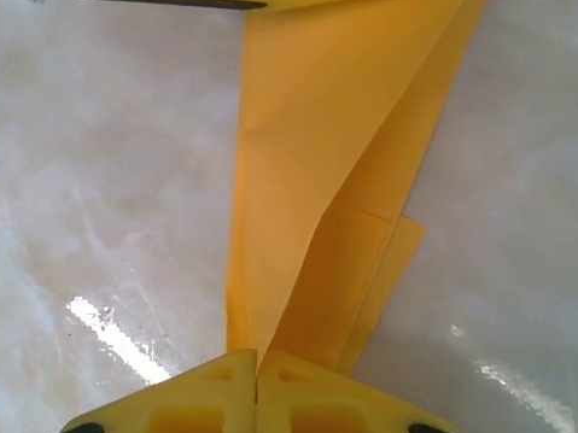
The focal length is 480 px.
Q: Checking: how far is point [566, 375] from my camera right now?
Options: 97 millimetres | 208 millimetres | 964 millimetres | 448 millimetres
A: 97 millimetres
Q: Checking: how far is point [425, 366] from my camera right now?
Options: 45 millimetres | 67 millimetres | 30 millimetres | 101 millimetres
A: 101 millimetres
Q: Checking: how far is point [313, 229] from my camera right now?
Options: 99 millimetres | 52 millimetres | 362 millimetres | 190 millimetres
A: 99 millimetres
